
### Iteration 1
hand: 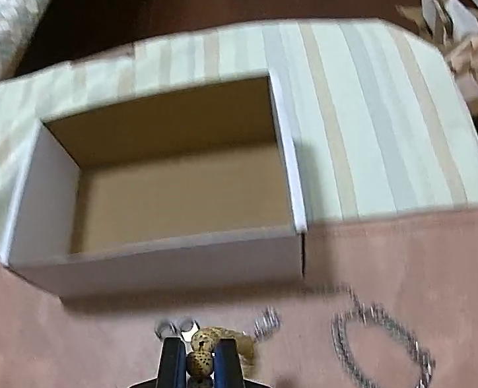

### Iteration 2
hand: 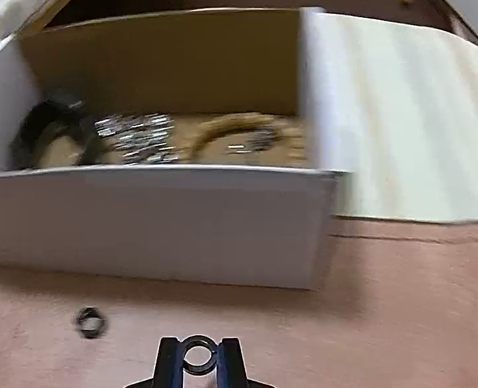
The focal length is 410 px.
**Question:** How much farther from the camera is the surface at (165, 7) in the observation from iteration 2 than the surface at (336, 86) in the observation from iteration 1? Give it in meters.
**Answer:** 1.117 metres

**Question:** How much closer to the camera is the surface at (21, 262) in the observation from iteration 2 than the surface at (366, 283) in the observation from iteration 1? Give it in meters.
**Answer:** 0.074 metres

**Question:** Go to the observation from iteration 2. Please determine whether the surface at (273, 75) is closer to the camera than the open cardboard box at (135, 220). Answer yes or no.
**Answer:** No

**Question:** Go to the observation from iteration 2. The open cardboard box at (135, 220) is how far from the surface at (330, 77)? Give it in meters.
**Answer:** 0.088 metres

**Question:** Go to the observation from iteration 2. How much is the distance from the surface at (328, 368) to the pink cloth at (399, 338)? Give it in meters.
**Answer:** 0.033 metres

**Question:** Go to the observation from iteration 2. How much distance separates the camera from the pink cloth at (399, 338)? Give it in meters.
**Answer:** 0.150 metres

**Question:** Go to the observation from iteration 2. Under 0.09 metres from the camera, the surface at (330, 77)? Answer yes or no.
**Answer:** No

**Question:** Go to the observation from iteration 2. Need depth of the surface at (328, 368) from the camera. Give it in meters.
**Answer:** 0.144 metres

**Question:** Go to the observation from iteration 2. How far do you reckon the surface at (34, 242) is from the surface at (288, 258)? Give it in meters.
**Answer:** 0.106 metres

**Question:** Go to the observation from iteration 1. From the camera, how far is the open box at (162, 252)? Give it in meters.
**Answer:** 0.214 metres

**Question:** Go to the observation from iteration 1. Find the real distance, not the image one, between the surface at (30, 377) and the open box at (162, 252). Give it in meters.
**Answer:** 0.150 metres

